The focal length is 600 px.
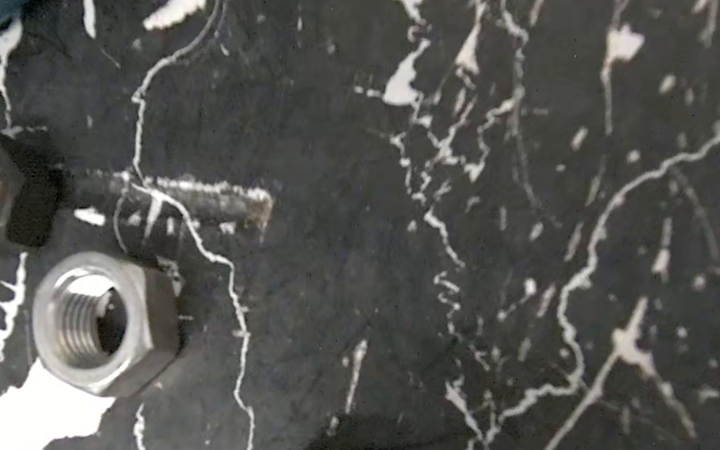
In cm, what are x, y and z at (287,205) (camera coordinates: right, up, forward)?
(-1.4, 0.3, 11.5)

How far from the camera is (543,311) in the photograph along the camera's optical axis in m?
0.102

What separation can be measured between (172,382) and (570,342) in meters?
0.074

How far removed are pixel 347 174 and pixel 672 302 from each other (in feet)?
0.192

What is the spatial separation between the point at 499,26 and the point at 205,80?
0.182 ft

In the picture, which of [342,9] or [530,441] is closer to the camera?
[530,441]

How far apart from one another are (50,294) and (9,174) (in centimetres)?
2.4

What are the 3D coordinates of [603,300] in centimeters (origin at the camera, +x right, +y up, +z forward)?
(4.0, -1.2, 10.1)

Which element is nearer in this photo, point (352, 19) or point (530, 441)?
point (530, 441)

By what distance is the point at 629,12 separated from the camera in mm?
110

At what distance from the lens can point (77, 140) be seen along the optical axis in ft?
0.417

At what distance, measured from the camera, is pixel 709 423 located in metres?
0.094

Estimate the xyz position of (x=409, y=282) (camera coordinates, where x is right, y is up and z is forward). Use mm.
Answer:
(9, -10, 108)

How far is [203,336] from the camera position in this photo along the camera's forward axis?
0.113 m

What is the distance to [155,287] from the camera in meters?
0.109

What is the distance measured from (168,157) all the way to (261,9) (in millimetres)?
32

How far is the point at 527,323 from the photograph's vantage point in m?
0.102

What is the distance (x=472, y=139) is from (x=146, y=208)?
64 mm

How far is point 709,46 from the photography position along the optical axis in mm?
106

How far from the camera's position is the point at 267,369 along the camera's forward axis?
4.31 inches
